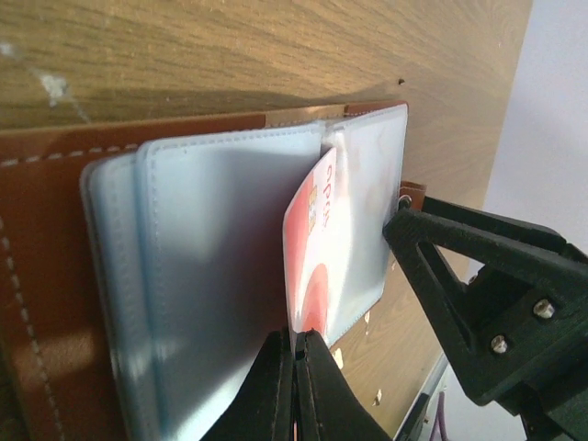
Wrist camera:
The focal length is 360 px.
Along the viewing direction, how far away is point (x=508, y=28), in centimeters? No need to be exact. 33 cm.
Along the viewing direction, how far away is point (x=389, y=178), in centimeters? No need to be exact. 15 cm.
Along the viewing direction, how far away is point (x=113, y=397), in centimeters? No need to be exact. 8 cm.
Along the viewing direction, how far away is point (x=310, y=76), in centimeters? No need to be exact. 11 cm.
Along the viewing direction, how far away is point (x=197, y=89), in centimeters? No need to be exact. 7 cm.
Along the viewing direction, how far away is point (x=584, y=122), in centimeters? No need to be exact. 45 cm.
